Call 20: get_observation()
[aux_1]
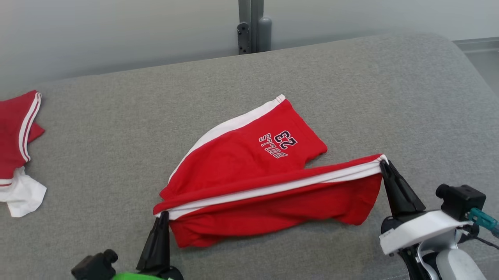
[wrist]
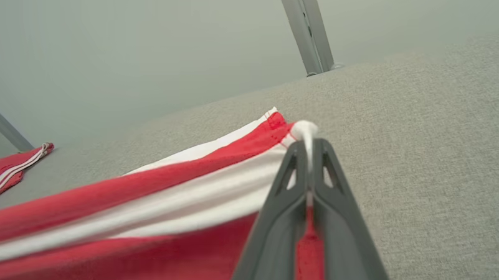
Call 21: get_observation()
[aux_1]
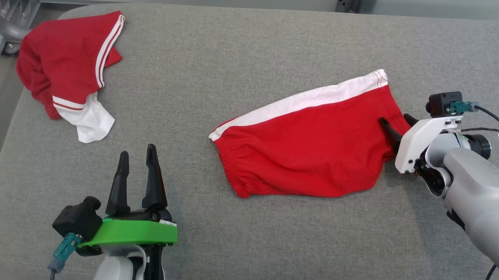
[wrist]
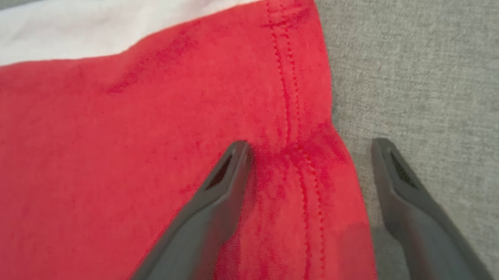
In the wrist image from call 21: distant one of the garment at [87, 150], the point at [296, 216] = The garment at [87, 150].
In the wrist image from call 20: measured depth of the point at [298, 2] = 66cm.
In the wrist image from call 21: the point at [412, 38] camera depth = 10cm.
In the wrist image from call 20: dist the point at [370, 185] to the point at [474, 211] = 8cm.
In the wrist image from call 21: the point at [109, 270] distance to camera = 10cm.
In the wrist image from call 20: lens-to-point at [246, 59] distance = 76cm.
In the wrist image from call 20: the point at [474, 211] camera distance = 19cm.
